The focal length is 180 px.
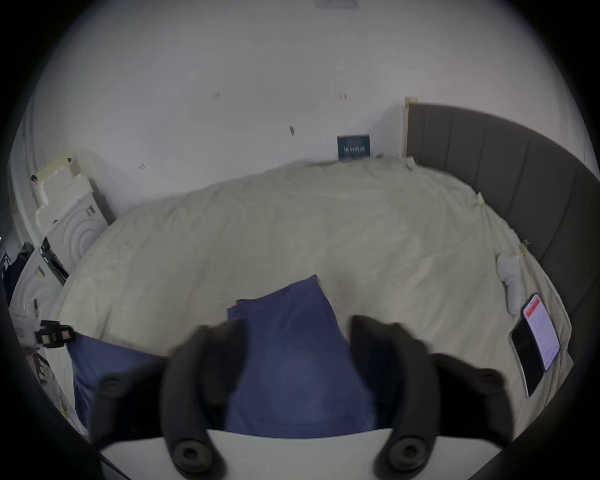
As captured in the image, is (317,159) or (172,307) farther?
(317,159)

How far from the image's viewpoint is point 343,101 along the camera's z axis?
68.5 centimetres

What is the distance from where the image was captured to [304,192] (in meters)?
0.550

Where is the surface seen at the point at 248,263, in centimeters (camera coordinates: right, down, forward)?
(-10.4, 4.7, 34.4)

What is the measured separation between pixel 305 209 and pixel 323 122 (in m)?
0.594

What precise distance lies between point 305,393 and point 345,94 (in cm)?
104.8

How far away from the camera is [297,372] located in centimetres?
17.8

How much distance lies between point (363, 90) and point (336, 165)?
1.473 feet

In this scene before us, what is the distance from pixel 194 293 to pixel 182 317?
0.180 ft

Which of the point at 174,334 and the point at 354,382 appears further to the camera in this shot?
the point at 174,334

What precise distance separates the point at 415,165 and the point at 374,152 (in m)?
0.342

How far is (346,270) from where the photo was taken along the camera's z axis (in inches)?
11.61

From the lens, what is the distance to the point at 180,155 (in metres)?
0.797

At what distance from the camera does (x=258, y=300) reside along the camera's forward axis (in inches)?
10.58

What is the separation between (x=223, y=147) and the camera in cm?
80.4

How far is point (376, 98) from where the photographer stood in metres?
0.661

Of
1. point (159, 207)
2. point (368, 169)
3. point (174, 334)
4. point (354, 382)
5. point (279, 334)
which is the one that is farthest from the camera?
point (159, 207)

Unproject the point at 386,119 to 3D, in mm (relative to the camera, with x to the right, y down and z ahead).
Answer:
(458, -642, 729)

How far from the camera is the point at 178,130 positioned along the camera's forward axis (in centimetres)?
70.3

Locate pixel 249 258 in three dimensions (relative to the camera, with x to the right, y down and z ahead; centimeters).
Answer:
(-10.4, 3.7, 35.6)

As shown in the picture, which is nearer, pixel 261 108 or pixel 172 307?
pixel 172 307

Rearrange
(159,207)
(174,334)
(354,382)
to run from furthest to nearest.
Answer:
(159,207), (174,334), (354,382)

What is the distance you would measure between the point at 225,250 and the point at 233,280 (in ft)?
0.334
